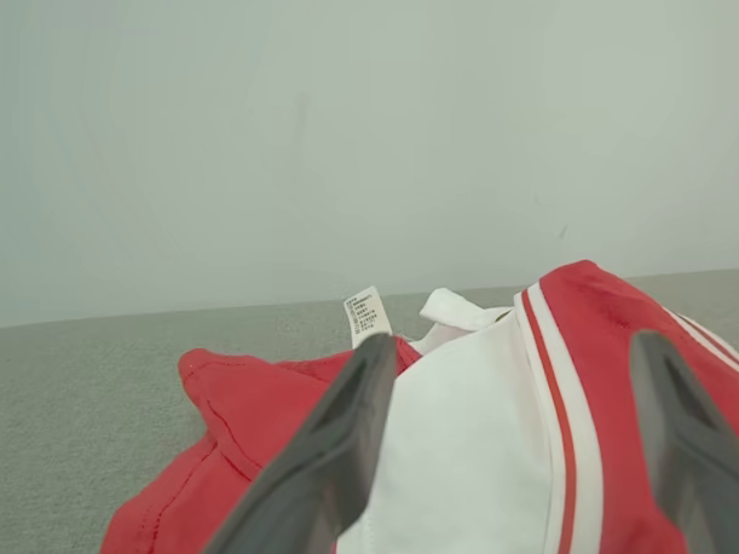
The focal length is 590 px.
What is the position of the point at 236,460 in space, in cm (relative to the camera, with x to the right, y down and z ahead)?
(-5.6, 7.8, 26.0)

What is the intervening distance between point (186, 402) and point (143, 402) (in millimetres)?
27

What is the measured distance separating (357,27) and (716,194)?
1.407ft

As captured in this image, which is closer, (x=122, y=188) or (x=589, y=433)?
(x=589, y=433)

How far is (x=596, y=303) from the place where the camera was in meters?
0.23

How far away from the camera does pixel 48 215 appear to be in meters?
0.65

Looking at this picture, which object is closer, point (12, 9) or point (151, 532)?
point (151, 532)

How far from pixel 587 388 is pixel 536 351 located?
26 millimetres

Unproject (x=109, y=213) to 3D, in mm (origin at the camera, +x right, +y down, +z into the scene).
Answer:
(-249, -60, 644)

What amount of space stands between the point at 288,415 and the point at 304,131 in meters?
0.40

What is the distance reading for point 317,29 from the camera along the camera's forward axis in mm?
581

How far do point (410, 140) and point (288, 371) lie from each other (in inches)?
14.63

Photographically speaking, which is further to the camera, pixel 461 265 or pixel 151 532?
pixel 461 265

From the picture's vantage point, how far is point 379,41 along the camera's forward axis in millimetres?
582

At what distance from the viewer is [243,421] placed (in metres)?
0.27

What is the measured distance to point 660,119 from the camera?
1.948 ft

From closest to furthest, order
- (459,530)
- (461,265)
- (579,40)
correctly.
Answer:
(459,530) < (579,40) < (461,265)

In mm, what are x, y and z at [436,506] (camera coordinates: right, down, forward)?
(22, 78, 192)

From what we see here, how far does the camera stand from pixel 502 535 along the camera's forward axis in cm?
18.0

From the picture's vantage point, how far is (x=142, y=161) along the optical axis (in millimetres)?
625

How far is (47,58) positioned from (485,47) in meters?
0.39

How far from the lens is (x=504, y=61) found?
0.58 meters

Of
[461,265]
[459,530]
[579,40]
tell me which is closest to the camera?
[459,530]
